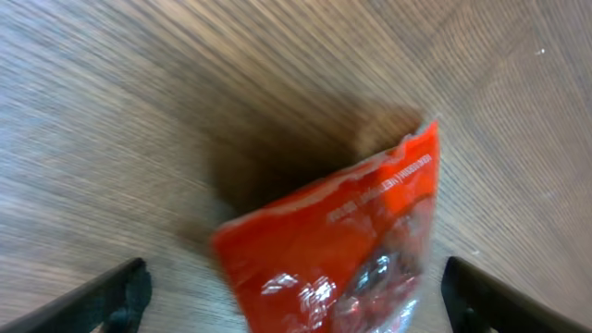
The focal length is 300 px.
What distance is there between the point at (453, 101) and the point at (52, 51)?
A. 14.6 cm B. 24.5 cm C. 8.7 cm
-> A
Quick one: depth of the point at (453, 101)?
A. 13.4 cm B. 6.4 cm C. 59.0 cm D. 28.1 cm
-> A
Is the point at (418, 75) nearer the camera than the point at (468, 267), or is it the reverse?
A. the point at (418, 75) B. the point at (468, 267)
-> B
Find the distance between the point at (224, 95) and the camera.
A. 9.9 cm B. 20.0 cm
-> A
